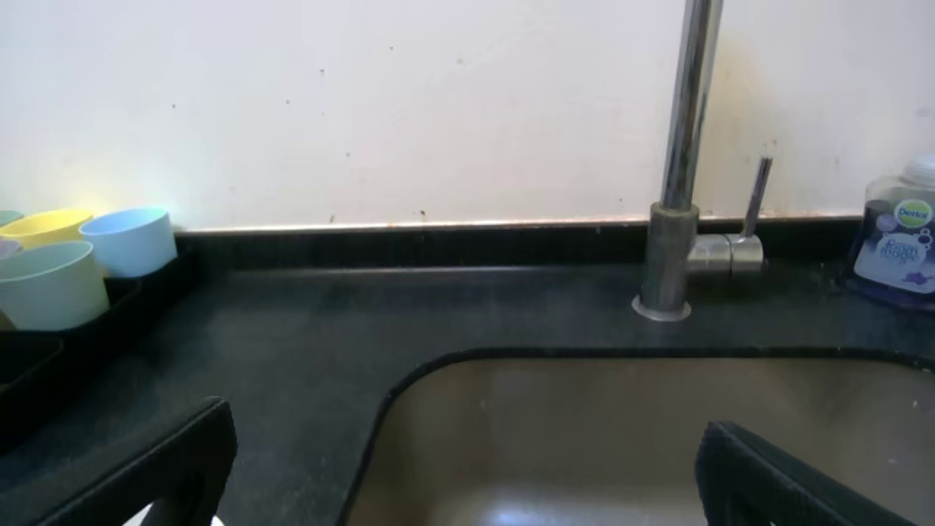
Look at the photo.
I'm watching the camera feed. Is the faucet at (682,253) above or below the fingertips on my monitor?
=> Above.
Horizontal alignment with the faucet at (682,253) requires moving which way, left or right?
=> Right.
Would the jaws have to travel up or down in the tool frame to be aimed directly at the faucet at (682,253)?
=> Down.
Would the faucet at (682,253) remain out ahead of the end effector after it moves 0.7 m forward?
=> No.
